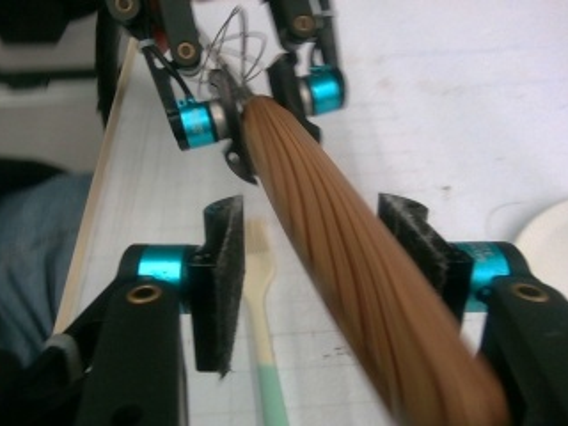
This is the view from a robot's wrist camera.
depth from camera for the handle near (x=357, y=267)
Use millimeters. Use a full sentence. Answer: The handle near (x=357, y=267) lies at roughly 73 mm from the camera.
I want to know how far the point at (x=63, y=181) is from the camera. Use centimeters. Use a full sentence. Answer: The camera is separated from the point at (x=63, y=181) by 36.5 cm.
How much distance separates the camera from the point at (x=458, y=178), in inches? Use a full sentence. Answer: The depth of the point at (x=458, y=178) is 11.6 in.
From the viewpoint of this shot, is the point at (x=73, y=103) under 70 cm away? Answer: no
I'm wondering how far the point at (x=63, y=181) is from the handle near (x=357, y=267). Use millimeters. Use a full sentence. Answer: The segment joining the handle near (x=357, y=267) and the point at (x=63, y=181) has a length of 372 mm.
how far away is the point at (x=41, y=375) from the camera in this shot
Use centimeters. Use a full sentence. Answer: Along the camera's viewing axis, the point at (x=41, y=375) is 5.9 cm out.
